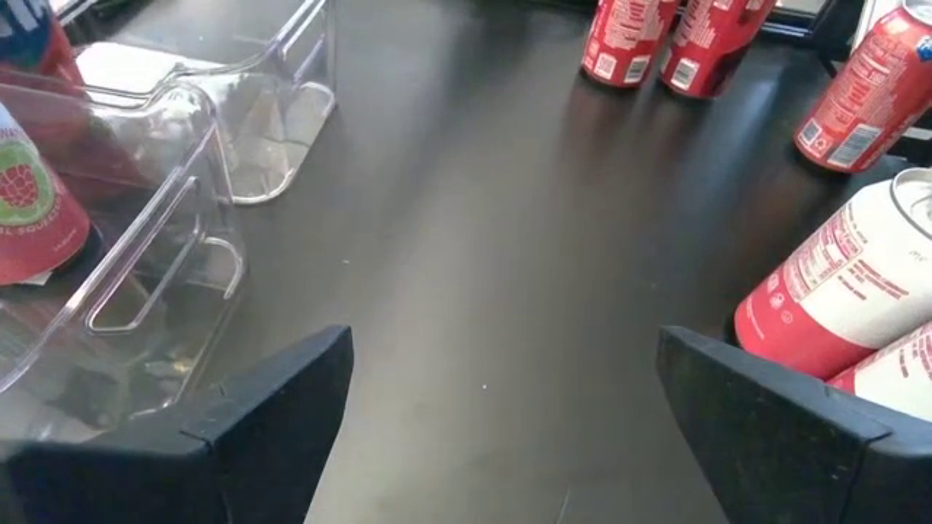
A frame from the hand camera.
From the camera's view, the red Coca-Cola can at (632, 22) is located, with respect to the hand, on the right.
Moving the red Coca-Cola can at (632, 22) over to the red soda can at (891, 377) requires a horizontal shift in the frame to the right.
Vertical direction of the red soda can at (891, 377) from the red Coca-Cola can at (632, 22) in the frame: down
